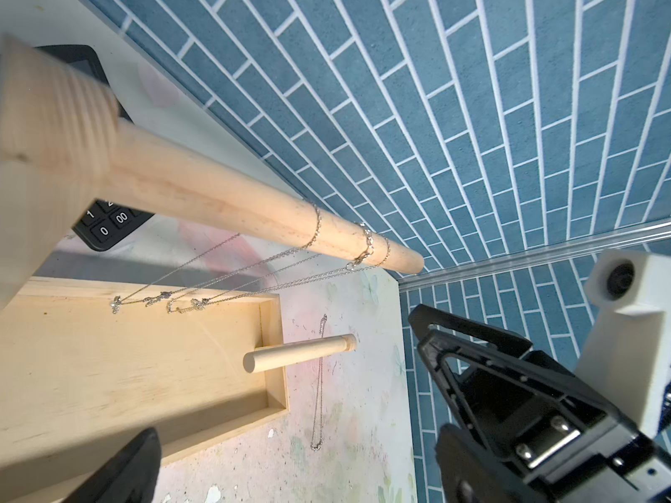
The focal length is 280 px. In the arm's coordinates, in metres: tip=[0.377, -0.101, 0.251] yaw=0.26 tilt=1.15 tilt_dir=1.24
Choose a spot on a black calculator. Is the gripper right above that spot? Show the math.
Black calculator: at (107, 222)
Going straight down, the gripper lands at: (73, 409)
Offset right in the image ≈ -0.014 m (as if seen from straight overhead; perspective puts the point's pixel right of the landing spot)
Offset up in the image ≈ 0.154 m
Image right, in the arm's axes = (cos(yaw), sin(yaw)) = (cos(0.26), sin(0.26)) = (0.966, 0.257)
Image up, in the arm's axes = (-sin(yaw), cos(yaw)) = (-0.257, 0.966)
Move = offset right × image right + offset up × image up = -0.014 × (0.966, 0.257) + 0.154 × (-0.257, 0.966) = (-0.053, 0.145) m
New position = tip + move = (0.377, -0.101) + (-0.053, 0.145) = (0.324, 0.044) m
Length of the move = √((-0.053)² + 0.145²) = 0.154 m
Lined up (within 0.02 m)? 0.154 ≥ 0.02, so no
